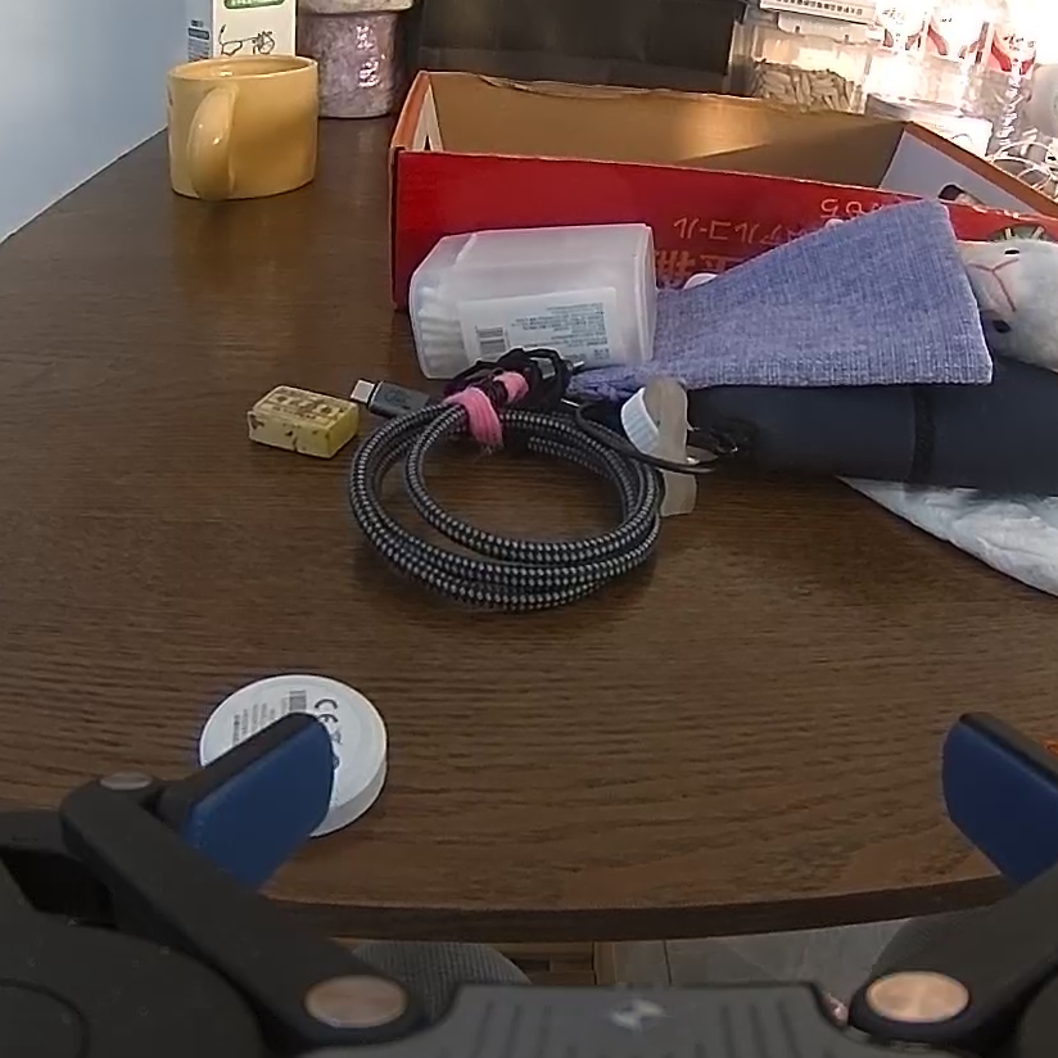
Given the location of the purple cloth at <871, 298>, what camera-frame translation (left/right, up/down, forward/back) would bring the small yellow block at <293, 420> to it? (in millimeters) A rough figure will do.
194 right, then 47 up, then 43 forward
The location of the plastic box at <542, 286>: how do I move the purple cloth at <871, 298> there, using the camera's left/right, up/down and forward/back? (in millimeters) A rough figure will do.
117 left, then 1 up, then 10 back
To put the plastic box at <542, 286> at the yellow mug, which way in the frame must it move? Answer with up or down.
up
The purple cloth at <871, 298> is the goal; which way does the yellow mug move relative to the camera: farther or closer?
closer
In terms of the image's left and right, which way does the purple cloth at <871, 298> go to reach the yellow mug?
left
